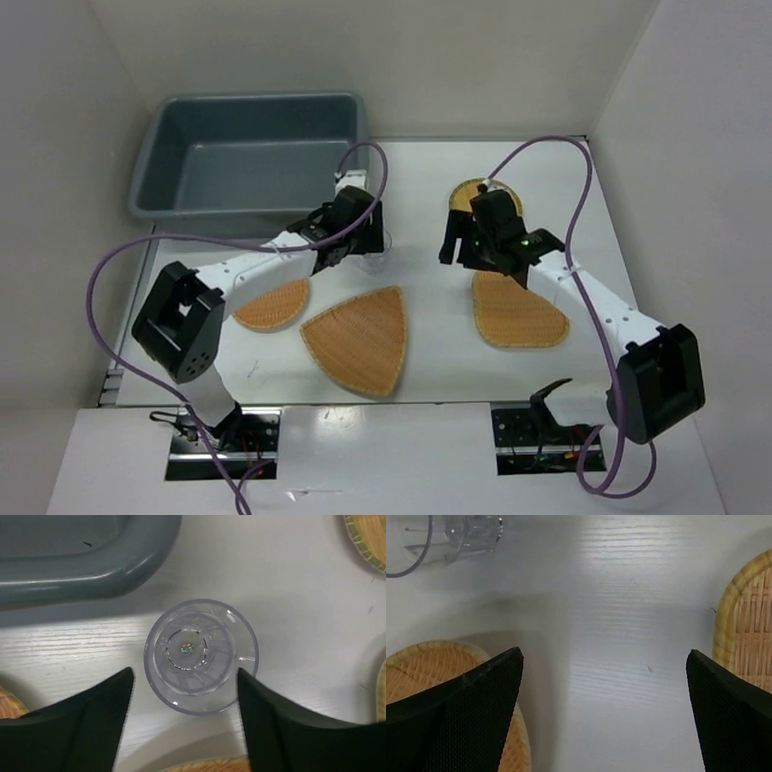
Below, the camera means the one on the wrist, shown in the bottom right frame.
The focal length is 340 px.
The left/right gap between the gripper fingers and the triangle plate at (420, 666) measures 0.187 m to the left.
